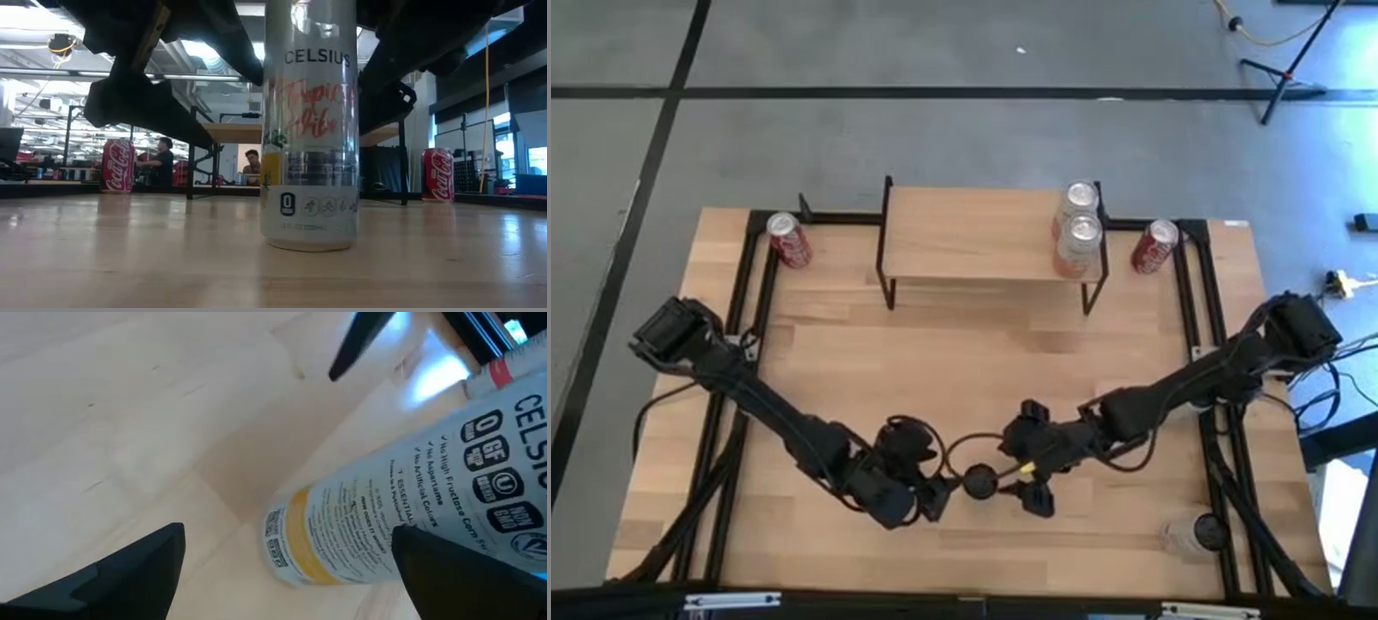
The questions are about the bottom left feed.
Please tell me the depth of the can at (417,516) as seen from the camera.
(A) 4.4 in
(B) 8.7 in
A
Does the surface at (253,573) appear closer to the camera than the surface at (470,600) in this picture?
(A) Yes
(B) No
B
I'd like the distance from the camera to the surface at (42,567).
(A) 8.7 in
(B) 14.3 in
(C) 5.3 in
(D) 23.4 in
C
Depth to the surface at (124,468), please.
(A) 6.6 in
(B) 13.6 in
A
If I'm looking through this camera, how far away is the surface at (17,529)?
(A) 5.3 in
(B) 11.3 in
A
